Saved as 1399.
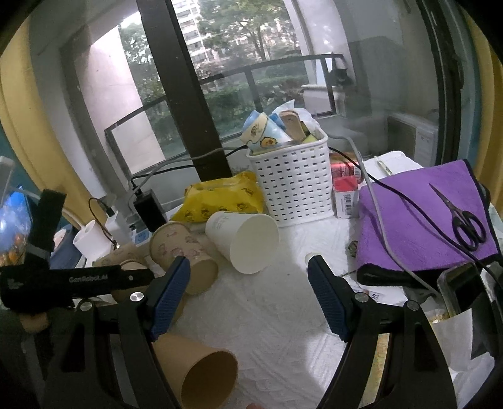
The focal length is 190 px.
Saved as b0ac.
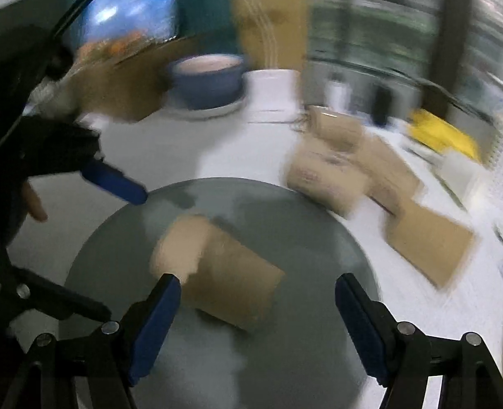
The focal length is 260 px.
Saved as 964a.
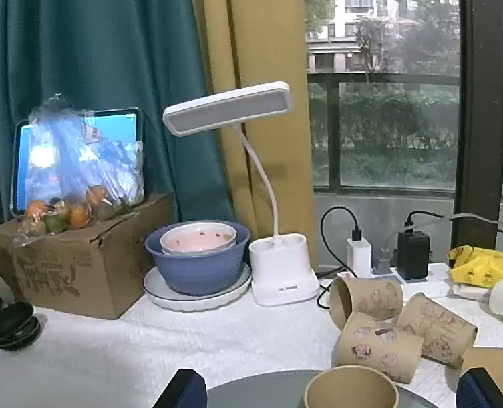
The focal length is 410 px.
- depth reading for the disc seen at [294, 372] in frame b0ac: 15.9 centimeters
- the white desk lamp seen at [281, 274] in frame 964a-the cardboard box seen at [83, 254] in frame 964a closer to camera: the cardboard box
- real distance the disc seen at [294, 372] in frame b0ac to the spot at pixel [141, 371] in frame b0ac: 13.8 centimeters
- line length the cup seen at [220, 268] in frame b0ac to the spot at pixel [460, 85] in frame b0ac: 51.8 centimeters
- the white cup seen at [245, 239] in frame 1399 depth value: 20.3 centimeters
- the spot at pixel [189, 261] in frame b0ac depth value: 15.4 centimeters
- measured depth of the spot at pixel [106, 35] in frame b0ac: 39.0 centimeters
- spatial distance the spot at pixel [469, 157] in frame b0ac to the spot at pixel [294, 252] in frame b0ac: 29.6 centimeters
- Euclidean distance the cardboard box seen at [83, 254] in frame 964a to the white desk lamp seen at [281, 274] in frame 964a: 29.6 centimeters
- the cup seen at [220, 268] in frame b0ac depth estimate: 15.4 centimeters
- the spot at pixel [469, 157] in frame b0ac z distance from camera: 26.2 centimeters
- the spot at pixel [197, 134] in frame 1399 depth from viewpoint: 33.4 centimeters
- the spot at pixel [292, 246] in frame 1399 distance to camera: 23.8 centimeters
